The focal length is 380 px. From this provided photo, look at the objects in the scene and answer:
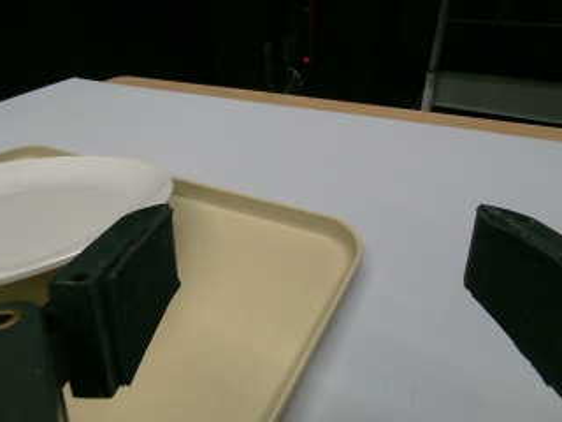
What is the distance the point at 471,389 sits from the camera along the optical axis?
17.7cm

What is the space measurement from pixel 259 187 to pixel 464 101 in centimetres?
152.6

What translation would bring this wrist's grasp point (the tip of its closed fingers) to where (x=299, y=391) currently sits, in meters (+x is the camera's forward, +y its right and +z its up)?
(0.069, -0.002, -0.079)

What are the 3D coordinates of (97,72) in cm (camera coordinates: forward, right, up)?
(122.4, -58.6, 44.2)

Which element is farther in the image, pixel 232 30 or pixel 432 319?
pixel 232 30

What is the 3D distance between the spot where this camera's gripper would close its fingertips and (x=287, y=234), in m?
0.16

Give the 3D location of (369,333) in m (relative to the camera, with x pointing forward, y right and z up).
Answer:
(0.206, 0.048, -0.066)

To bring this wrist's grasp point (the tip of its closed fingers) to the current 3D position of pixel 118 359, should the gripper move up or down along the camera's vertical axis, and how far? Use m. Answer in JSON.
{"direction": "down", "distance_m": 0.020}

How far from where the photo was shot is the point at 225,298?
0.23 meters

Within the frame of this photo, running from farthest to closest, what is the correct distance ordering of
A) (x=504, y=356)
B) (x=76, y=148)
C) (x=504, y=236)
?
(x=76, y=148) → (x=504, y=356) → (x=504, y=236)

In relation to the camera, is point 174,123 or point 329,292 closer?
point 329,292

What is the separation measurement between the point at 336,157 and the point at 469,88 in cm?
144.5

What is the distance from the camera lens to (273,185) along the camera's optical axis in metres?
0.34

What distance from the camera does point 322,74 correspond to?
1.89 m

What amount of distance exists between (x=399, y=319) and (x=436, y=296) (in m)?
0.03

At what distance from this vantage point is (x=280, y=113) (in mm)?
475

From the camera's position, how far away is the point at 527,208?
0.29 metres

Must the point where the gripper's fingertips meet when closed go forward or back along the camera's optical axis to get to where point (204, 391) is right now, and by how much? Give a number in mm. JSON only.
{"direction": "forward", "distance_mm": 68}

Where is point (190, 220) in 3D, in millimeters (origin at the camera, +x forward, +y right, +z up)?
(291, -68, -7)

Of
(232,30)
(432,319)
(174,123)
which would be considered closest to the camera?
(432,319)

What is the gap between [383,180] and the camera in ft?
1.10

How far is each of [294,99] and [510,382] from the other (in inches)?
19.24

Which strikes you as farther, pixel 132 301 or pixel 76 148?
pixel 76 148

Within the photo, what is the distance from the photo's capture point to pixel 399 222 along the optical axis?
285 millimetres

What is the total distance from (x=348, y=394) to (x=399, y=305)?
0.07 meters

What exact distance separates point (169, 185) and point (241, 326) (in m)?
0.12

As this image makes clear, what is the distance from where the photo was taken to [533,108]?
1457 millimetres
